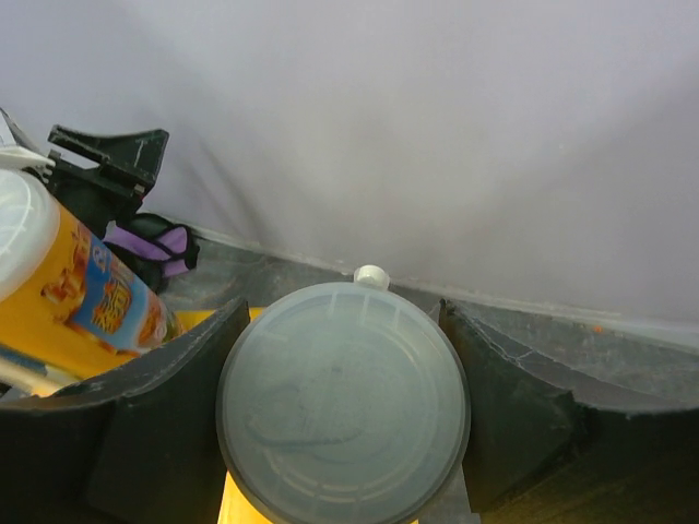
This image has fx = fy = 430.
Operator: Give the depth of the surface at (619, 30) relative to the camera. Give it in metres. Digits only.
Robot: 0.294
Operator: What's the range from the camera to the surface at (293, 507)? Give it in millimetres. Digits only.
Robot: 97
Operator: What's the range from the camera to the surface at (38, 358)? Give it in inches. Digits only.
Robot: 7.1
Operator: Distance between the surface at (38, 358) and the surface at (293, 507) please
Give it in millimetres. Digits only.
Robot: 147
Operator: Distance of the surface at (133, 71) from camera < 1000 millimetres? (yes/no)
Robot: Yes
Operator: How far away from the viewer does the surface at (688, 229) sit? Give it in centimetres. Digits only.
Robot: 43.4
